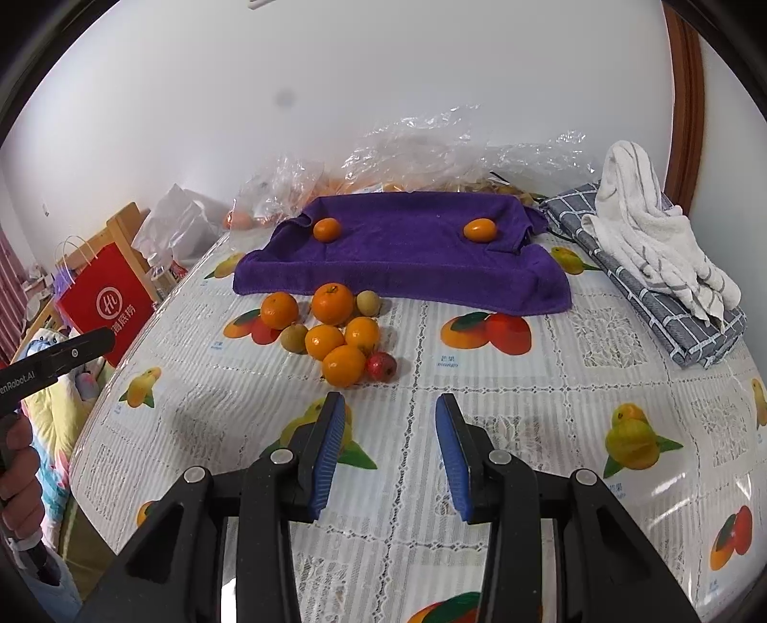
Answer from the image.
If the small oval orange fruit @ (281, 308) stays put, which way does the purple towel @ (403, 245) go to reach it, right or left? left
To reach where the purple towel @ (403, 245) sits, must the small red fruit @ (382, 366) move closer to the camera or farther from the camera? farther
Would a finger opening of 1 cm be too small for the small red fruit @ (382, 366)? Answer yes or no. yes
